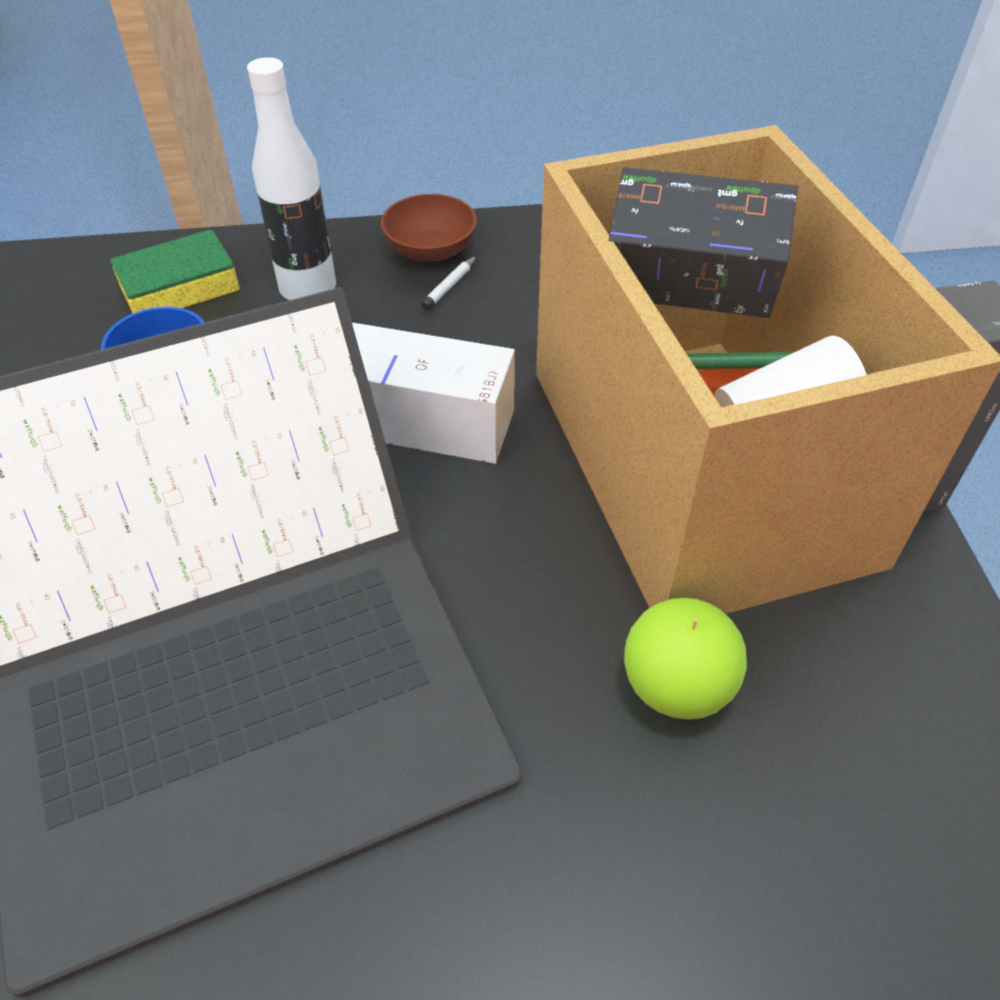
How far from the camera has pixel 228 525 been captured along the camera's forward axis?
2.308 ft

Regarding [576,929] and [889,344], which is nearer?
[576,929]

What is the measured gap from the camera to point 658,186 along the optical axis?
67.3 centimetres

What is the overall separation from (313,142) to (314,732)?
2.303 m

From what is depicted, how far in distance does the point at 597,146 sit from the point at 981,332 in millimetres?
2123

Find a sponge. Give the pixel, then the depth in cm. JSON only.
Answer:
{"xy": [176, 273], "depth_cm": 94.5}

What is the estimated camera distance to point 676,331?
0.891 meters

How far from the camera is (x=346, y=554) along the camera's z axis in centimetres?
74.1

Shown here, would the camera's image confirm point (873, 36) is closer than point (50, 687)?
No

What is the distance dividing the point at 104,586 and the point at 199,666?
0.091 metres

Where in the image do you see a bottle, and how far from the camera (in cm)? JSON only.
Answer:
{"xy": [288, 189], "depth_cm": 87.1}

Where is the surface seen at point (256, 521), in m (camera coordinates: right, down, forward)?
(-0.184, 0.016, 0.710)

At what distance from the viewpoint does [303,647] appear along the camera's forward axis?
0.691 metres

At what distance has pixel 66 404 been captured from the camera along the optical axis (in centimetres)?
64.7

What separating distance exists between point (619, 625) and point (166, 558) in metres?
0.343

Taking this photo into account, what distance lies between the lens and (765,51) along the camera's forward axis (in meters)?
2.952

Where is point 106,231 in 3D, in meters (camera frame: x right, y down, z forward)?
(-0.978, -0.667, 2.332)

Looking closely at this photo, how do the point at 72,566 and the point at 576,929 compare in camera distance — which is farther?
the point at 72,566

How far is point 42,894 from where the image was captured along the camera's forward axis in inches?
22.77
